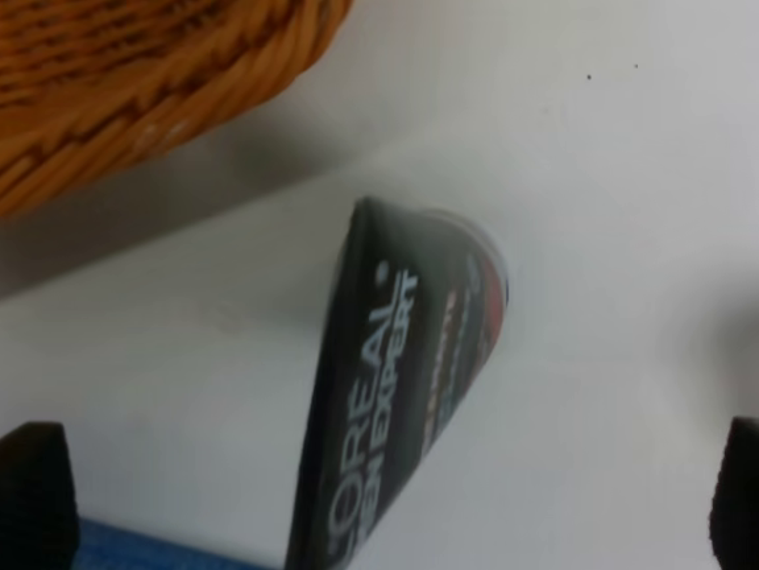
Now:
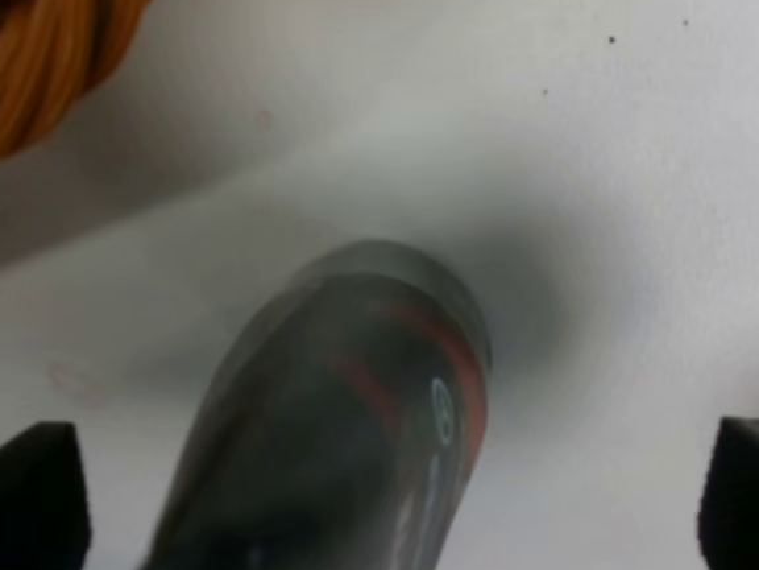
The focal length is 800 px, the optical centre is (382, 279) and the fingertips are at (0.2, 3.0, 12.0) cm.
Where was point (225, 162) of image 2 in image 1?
[334, 158]
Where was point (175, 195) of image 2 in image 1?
[298, 181]
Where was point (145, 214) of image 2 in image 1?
[276, 194]
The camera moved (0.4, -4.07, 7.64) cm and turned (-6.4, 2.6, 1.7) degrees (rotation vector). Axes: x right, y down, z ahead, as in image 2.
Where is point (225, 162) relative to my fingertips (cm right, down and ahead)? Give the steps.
Same point in image 1: (334, 158)
Lens distortion: small
With the camera's turn undone = (334, 158) rotated by (6.4, -2.6, -1.7) degrees = (291, 66)
Shift in y = 66 - 162 = -96 px
Pixels from centre = 66 - 279 = -213 px
Depth = (focal length * move down - pixels from centre * move ahead) / shift = (800 * (-4.07) - (-213) * 7.64) / (-96) = (-3256 - (-1627.32)) / (-96) = -1628.68 / (-96) = 17.0 cm
Right of the camera = (x - centre x) * depth / focal length = (225 - 382) * 17.0 / 800 = -3.3 cm
Down from the camera = (y - centre y) * depth / focal length = (162 - 279) * 17.0 / 800 = -2.5 cm
Offset = (right, down, depth) - fingertips = (-3.3, -2.5, 17.0) - (0.2, 3.0, 12.0) = (-3.5, -5.5, 5.0) cm
Between the fingers? no
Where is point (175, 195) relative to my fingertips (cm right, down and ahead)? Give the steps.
Same point in image 1: (298, 181)
Lens distortion: small
With the camera's turn undone = (298, 181) rotated by (6.4, -2.6, -1.7) degrees = (255, 91)
Shift in y = 91 - 195 = -104 px
Pixels from centre = 91 - 279 = -188 px
Depth = (focal length * move down - pixels from centre * move ahead) / shift = (800 * (-4.07) - (-188) * 7.64) / (-104) = (-3256 - (-1436.32)) / (-104) = -1819.68 / (-104) = 17.5 cm
Right of the camera = (x - centre x) * depth / focal length = (175 - 382) * 17.5 / 800 = -4.5 cm
Down from the camera = (y - centre y) * depth / focal length = (195 - 279) * 17.5 / 800 = -1.8 cm
Offset = (right, down, depth) - fingertips = (-4.5, -1.8, 17.5) - (0.2, 3.0, 12.0) = (-4.7, -4.8, 5.5) cm
Between the fingers? no
